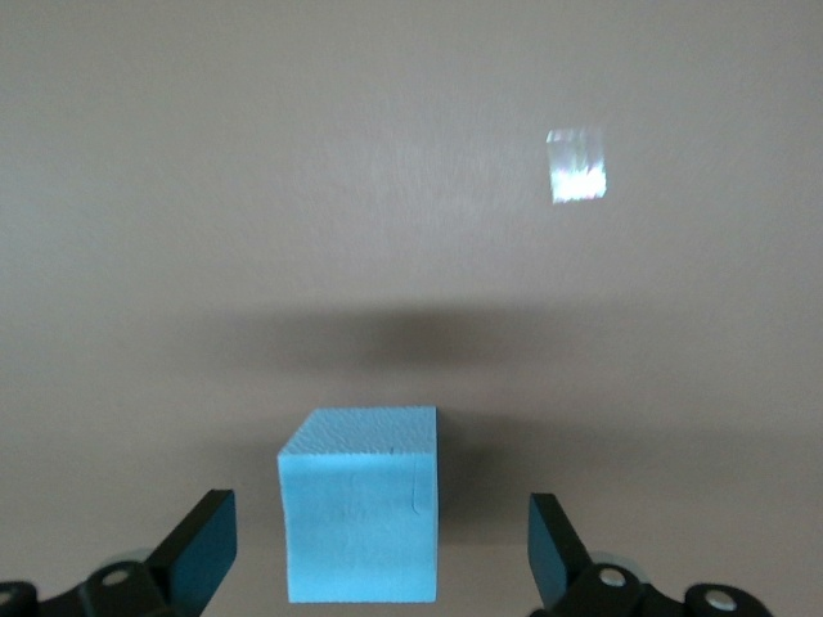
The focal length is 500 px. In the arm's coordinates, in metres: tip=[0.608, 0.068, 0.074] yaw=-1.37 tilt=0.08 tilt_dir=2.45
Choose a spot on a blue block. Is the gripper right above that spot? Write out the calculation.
Blue block: at (361, 516)
Spot straight below the gripper: (392, 468)
Gap right in the image ≈ -0.013 m
Gap up in the image ≈ -0.020 m
Image right, in the arm's axes = (cos(yaw), sin(yaw)) = (cos(-1.37), sin(-1.37)) = (0.199, -0.980)
Image up, in the arm's axes = (-sin(yaw), cos(yaw)) = (0.980, 0.199)
Move = gap right · image right + gap up · image up = -0.013 · (0.199, -0.980) + (-0.020) · (0.980, 0.199) = (-0.022, 0.009) m
Goal = tip + move = (0.608, 0.068) + (-0.022, 0.009) = (0.586, 0.077) m
Distance to move = √((-0.022)² + 0.009²) = 0.024 m
Lined up (within 0.02 m)? 0.024 ≥ 0.02, so no
